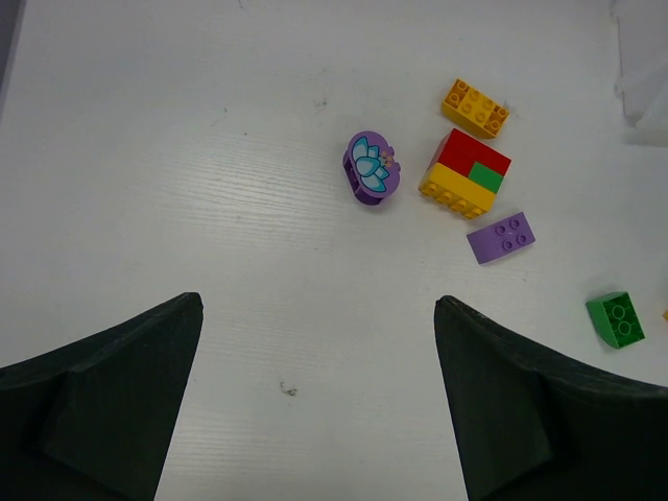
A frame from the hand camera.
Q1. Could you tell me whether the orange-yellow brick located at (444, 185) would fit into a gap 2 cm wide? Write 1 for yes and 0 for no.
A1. 0

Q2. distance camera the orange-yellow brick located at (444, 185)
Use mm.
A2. 368

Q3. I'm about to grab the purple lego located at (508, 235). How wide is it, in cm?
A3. 3.0

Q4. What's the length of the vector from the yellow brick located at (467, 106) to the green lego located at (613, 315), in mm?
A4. 243

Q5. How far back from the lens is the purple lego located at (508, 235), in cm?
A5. 38.2

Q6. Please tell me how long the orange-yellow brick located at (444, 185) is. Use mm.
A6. 66

